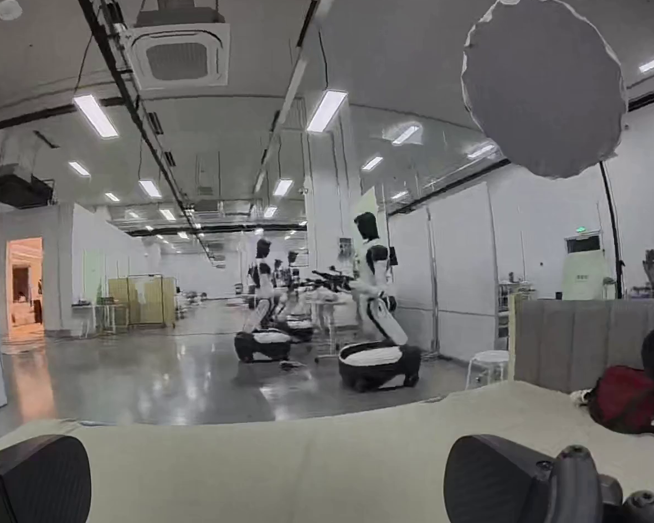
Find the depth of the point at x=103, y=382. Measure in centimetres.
About 266.5 centimetres
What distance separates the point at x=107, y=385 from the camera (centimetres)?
About 259.7 centimetres
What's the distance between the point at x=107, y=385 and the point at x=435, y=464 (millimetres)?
About 3338 millimetres
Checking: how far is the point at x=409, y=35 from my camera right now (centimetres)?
About 453.8 centimetres
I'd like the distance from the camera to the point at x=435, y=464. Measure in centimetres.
About 65.4 centimetres
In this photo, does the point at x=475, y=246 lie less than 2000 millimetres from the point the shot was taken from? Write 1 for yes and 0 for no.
0
